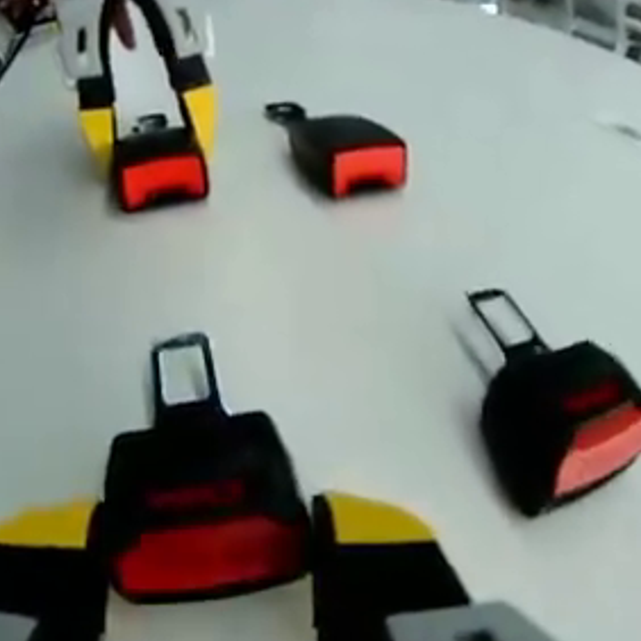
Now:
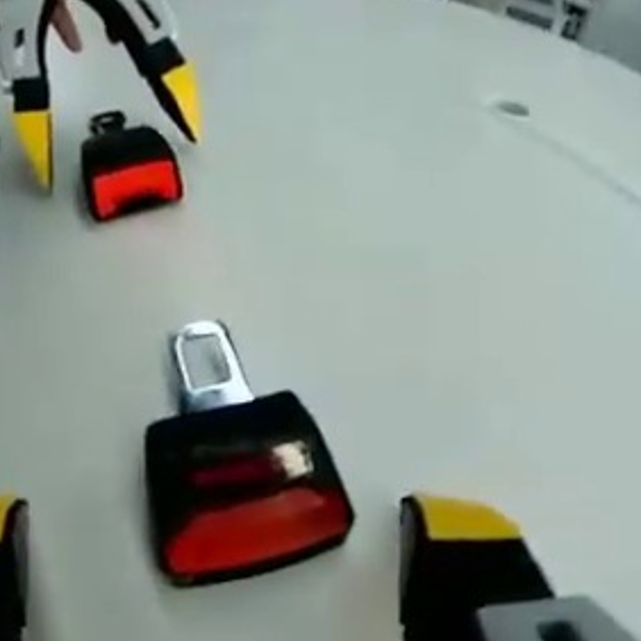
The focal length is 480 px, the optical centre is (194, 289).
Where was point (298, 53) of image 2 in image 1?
[428, 64]
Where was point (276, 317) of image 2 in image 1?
[522, 287]
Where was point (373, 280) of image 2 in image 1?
[579, 263]
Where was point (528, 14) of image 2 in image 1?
[591, 37]
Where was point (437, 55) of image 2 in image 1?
[546, 76]
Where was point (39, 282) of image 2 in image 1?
[289, 248]
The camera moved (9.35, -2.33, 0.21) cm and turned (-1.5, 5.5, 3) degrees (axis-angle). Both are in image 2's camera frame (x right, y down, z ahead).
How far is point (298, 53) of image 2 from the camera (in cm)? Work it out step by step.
Same point in image 1: (428, 64)
Lens distortion: too large to triangulate
Depth: about 46.9 cm
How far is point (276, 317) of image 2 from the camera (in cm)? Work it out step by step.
Same point in image 1: (522, 287)
Lens distortion: too large to triangulate
Depth: about 18.4 cm
